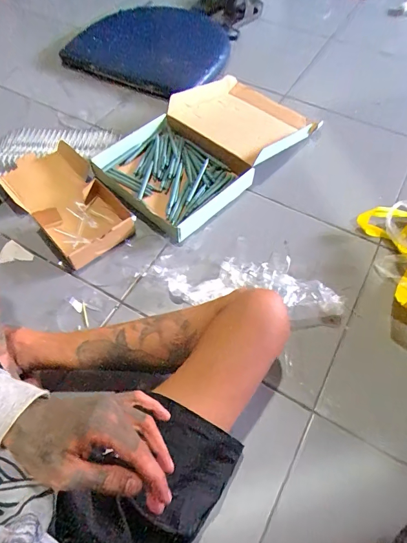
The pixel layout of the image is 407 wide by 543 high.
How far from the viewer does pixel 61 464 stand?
30.5cm

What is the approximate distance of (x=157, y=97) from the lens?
94.7 cm

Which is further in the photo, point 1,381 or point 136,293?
point 136,293

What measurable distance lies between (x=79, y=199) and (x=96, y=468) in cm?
61.8

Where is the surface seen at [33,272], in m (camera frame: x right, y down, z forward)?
(-0.346, 0.002, 0.734)

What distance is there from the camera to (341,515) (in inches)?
21.07

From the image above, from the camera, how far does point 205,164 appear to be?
2.883ft

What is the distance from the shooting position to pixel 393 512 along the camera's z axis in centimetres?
51.8

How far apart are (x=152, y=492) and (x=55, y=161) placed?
0.79m

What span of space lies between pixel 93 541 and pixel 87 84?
1050 mm

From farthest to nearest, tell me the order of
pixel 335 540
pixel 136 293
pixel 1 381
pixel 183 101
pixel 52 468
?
pixel 183 101, pixel 136 293, pixel 335 540, pixel 1 381, pixel 52 468

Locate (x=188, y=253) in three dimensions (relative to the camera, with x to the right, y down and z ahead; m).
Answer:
(-0.032, -0.039, 0.753)

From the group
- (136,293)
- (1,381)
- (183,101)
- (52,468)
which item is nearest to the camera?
(52,468)

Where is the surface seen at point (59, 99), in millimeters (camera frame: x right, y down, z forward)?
(-386, -462, 965)

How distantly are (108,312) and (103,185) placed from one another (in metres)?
0.30

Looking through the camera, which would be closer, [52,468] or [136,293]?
[52,468]

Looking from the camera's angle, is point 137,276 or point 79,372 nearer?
point 79,372

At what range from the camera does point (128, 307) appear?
698 mm

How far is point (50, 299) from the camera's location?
0.70 metres

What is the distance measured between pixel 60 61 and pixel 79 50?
0.200 ft

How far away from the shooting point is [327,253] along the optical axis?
808 mm

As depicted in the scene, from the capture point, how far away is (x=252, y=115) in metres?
0.96

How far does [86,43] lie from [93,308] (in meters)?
0.75
